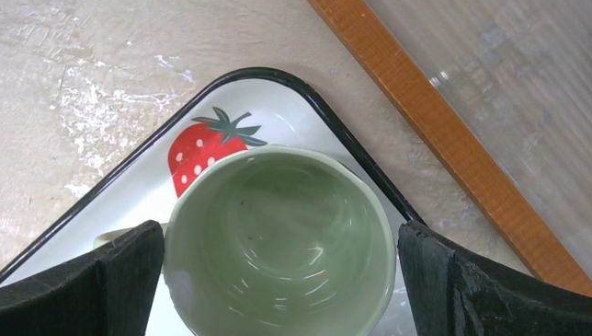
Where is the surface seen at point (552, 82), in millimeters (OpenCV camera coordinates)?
(142, -47, 227)

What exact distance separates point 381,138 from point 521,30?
0.096 meters

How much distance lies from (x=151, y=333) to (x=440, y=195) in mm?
195

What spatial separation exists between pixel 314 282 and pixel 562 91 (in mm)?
174

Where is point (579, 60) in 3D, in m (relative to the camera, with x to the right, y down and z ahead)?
(0.156, -0.059, 0.225)

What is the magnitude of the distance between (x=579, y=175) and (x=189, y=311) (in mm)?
223

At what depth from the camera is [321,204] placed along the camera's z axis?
19.6cm

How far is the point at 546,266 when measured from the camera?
0.688ft

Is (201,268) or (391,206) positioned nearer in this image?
(201,268)

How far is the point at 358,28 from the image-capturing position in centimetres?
20.9

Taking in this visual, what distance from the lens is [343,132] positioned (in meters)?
0.218

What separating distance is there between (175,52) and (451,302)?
0.663ft

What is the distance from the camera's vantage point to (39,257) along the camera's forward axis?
23.0 centimetres

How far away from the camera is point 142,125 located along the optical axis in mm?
239

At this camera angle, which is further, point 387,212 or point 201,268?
point 387,212

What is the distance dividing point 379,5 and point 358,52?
1.53 inches

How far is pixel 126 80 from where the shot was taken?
23.8cm

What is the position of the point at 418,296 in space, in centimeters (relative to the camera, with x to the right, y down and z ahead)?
(3.9, 4.1, 12.7)

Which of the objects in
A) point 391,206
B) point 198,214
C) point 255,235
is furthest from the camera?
point 391,206

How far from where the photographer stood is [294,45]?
234 millimetres

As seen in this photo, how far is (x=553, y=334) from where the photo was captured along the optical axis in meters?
0.064

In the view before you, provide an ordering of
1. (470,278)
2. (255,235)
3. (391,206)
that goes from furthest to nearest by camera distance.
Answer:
(391,206) → (255,235) → (470,278)

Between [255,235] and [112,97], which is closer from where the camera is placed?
[255,235]
